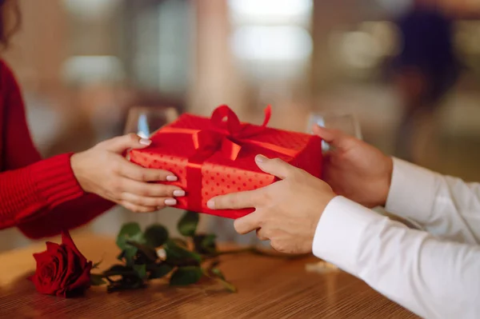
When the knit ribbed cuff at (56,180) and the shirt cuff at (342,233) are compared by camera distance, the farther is the knit ribbed cuff.
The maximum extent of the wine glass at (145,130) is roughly 0.2 metres.
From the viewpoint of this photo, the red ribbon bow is 1.2 metres away.
